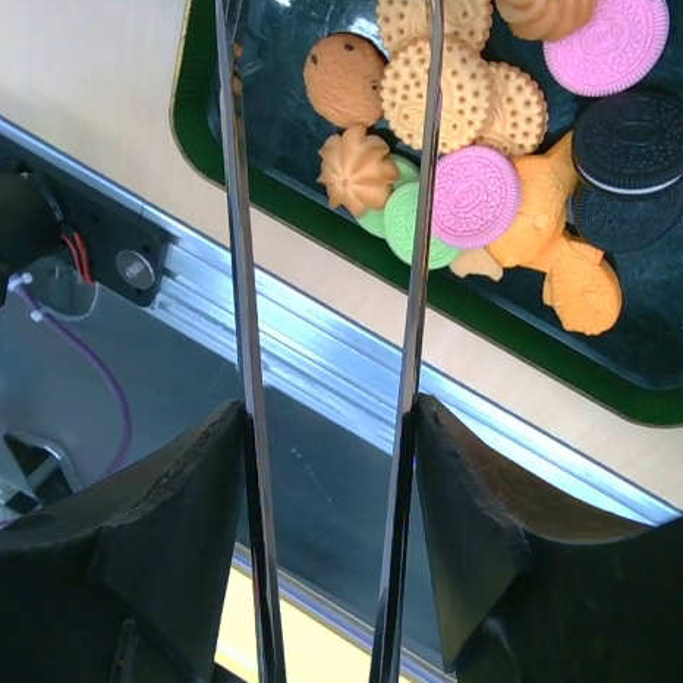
Does the orange cookie @ <359, 173> measure less than 6 cm from side to side?
Yes
